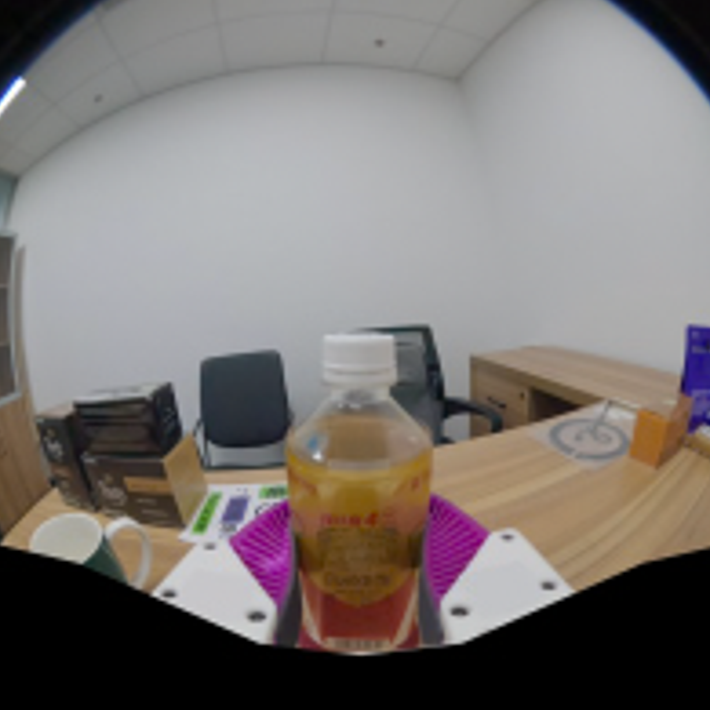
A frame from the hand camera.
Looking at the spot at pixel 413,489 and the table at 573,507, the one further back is the table at 573,507.
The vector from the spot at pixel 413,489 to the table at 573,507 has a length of 323 mm.
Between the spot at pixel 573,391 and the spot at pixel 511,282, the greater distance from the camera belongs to the spot at pixel 511,282.
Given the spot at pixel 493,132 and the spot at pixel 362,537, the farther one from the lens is the spot at pixel 493,132.
